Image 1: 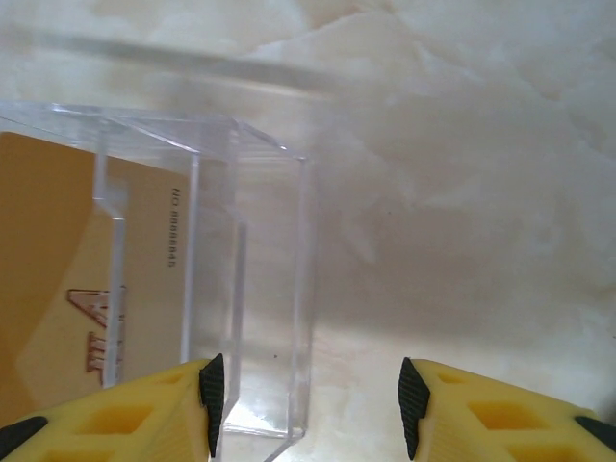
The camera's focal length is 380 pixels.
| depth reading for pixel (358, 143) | 141 millimetres. |
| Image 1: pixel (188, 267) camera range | 141 millimetres. |
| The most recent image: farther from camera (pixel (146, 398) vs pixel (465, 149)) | Pixel (465, 149). |
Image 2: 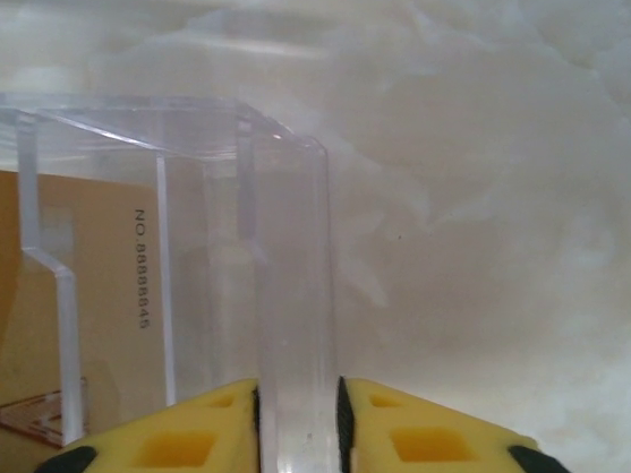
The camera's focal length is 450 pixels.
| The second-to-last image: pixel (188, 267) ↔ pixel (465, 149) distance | 111 millimetres. |
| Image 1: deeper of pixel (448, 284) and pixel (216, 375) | Pixel (448, 284). |
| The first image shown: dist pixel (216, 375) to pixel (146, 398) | 20 millimetres. |
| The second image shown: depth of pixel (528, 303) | 125 millimetres. |
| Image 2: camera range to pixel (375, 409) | 75 millimetres. |
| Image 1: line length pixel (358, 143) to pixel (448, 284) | 61 millimetres. |
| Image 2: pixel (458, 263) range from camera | 123 millimetres. |
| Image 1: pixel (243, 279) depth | 143 millimetres. |
